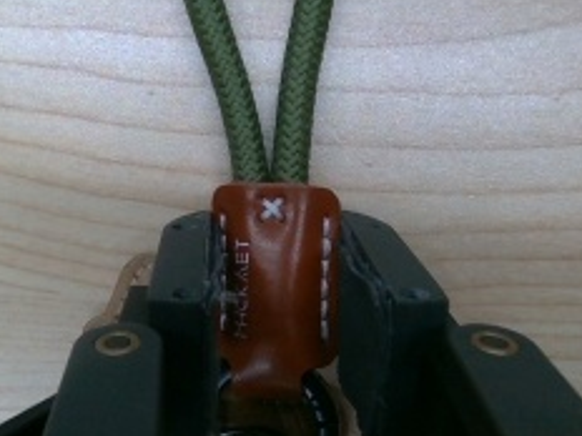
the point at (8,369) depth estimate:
11.3 cm
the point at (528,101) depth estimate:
11.1 cm
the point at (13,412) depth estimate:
11.3 cm
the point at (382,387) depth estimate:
7.6 cm
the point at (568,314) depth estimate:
11.4 cm
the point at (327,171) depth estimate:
11.1 cm
